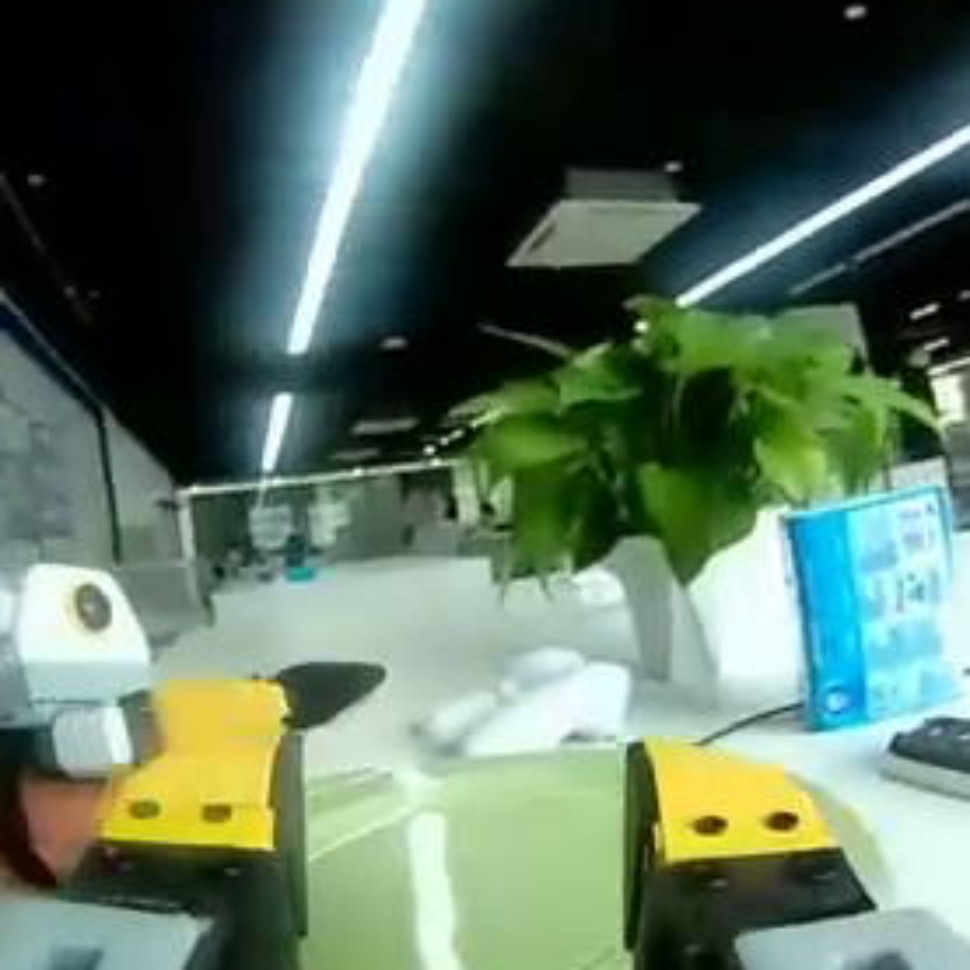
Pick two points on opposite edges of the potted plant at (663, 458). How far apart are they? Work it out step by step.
Actual size ≈ 24.8 cm
Edge pixels: (578, 569), (770, 320)
Apparent size = √((770 − 578)² + (569 − 320)²) = 314 px
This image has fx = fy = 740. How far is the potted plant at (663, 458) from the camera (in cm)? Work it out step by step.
Distance = focal length × actual size / apparent size = 740 × 24.8 / 314 = 58.4 cm
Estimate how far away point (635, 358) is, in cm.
56.5
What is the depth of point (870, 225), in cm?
444.8
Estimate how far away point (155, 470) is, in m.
5.84
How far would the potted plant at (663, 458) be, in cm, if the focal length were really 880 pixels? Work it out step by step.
Distance = focal length × actual size / apparent size = 880 × 24.8 / 314 = 69.5 cm
